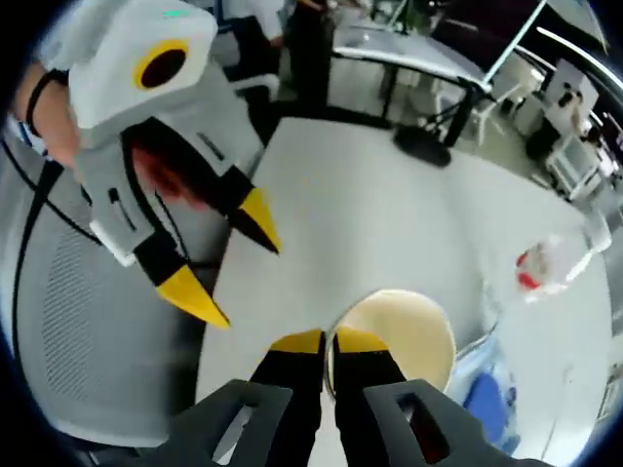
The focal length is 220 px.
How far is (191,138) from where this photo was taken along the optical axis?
108mm

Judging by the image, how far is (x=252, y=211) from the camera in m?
0.14

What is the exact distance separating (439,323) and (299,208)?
0.613 feet

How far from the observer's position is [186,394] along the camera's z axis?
6.02 inches

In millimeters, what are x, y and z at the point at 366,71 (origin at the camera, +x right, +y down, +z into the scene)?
(374, -1142, 1180)

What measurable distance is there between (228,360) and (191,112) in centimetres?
19.8

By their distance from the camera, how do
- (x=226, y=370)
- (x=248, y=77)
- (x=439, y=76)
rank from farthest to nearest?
(x=248, y=77) > (x=439, y=76) > (x=226, y=370)

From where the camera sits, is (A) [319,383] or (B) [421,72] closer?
(A) [319,383]

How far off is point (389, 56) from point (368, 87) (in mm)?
1384

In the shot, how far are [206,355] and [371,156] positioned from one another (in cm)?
31.8

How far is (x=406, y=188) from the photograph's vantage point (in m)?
0.26

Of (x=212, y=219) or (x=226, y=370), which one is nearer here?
(x=226, y=370)

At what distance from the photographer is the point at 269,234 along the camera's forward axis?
0.486 ft

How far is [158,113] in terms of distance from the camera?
89 mm

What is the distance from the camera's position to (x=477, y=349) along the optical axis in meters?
0.14

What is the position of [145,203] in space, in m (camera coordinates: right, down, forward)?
(-0.086, -0.015, 0.087)

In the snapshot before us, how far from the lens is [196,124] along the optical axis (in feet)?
0.36

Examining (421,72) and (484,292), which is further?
(421,72)

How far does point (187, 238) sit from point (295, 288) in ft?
0.43

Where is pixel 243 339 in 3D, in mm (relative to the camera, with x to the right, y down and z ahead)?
(-62, 95, 173)

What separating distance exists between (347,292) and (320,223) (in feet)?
0.26

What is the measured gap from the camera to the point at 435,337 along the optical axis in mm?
91

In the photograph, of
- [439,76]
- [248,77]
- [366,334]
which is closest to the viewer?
[366,334]
